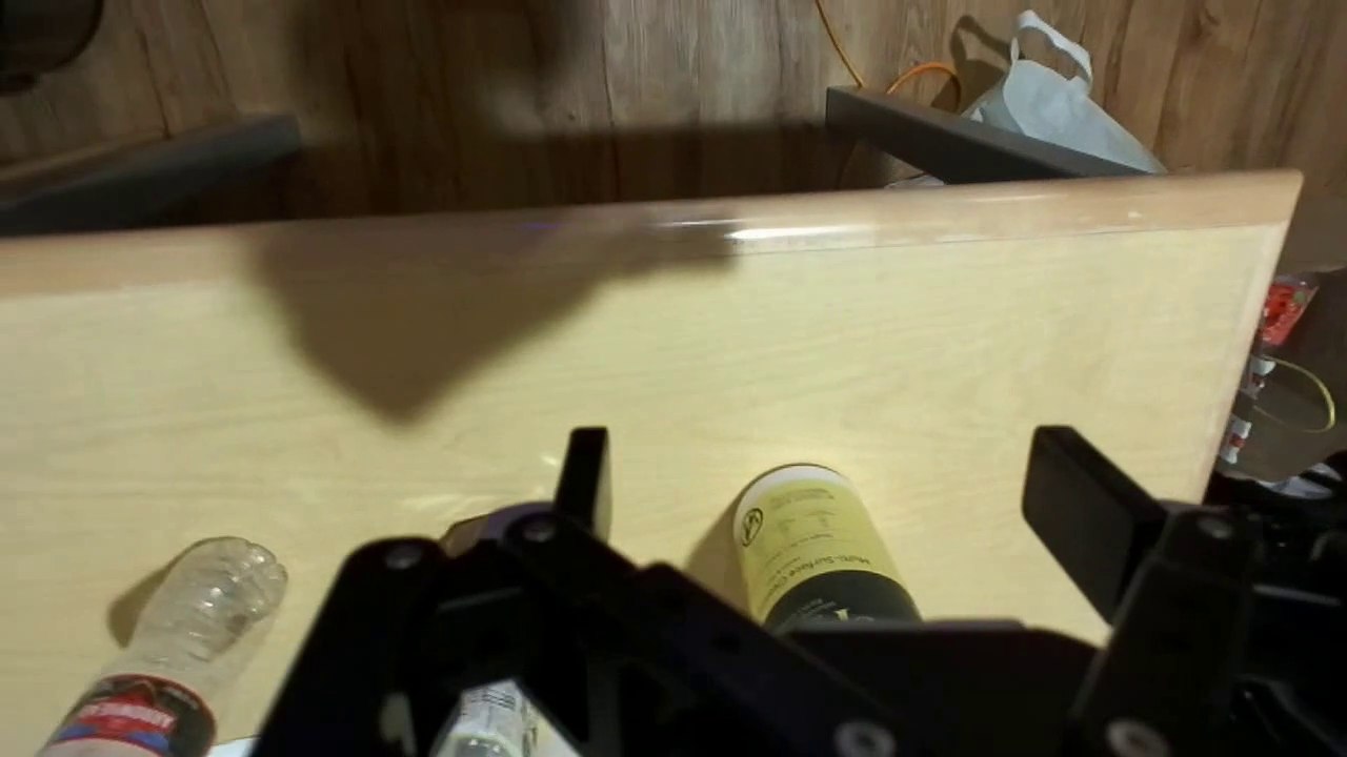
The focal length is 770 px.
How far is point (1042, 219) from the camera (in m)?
0.429
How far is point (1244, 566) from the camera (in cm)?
10.8
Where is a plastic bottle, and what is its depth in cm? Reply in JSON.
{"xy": [142, 713], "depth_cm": 35.6}
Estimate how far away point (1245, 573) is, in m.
0.106
